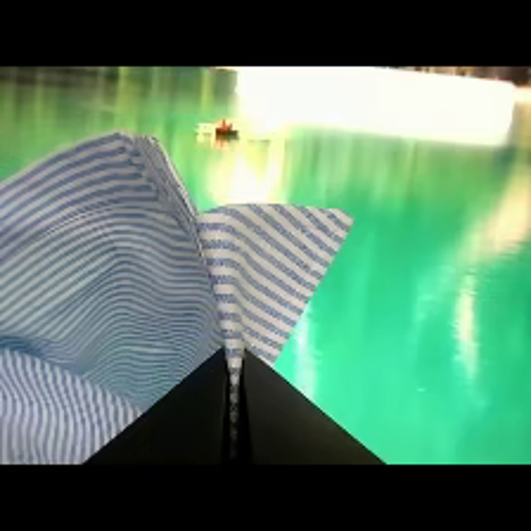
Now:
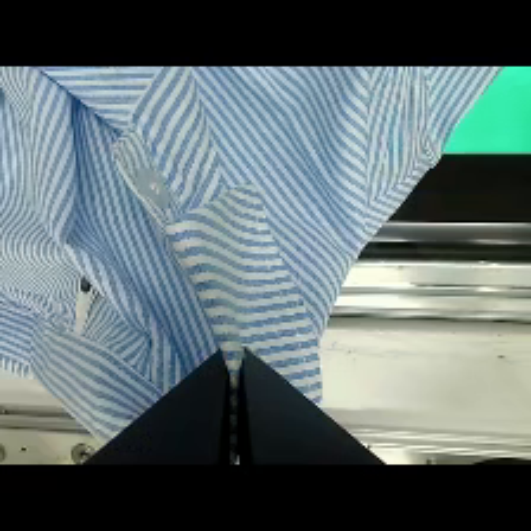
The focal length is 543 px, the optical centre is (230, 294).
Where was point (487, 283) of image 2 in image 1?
out of view
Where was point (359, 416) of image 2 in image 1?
out of view
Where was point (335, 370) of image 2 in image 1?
out of view
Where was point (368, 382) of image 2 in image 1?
out of view
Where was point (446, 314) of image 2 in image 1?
out of view
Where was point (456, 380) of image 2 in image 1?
out of view
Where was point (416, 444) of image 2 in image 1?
out of view
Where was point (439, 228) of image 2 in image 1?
out of view
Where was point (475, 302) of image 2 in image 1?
out of view
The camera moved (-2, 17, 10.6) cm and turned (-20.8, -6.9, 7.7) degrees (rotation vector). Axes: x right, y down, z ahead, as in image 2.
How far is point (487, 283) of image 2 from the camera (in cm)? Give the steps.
Match in image 1: out of view, so can't triangulate
Estimated depth ≈ 32.8 cm
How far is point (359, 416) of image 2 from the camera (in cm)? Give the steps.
Match in image 1: out of view, so can't triangulate
Estimated depth ≈ 37.5 cm
